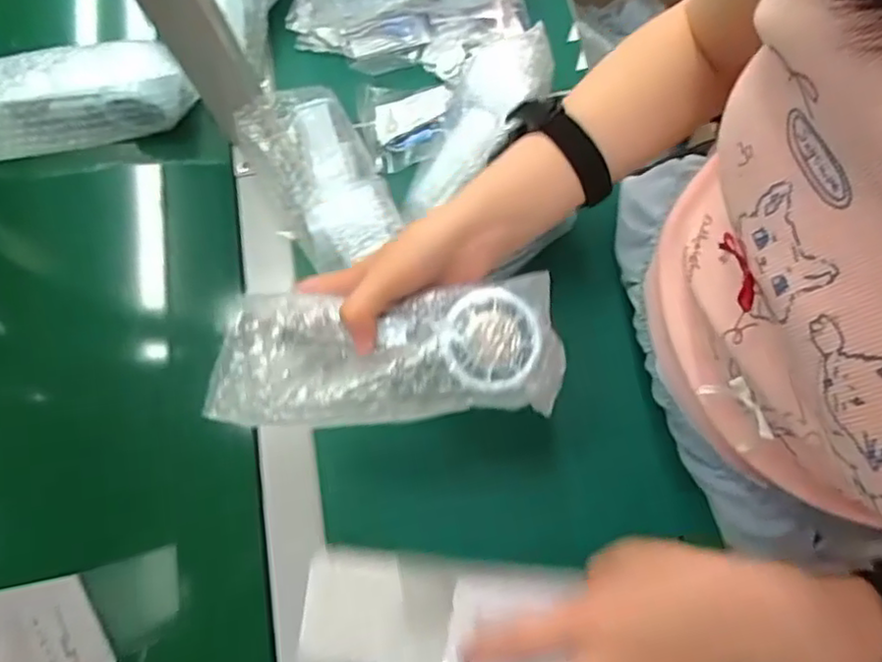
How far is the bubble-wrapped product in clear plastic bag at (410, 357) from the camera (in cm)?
36.7
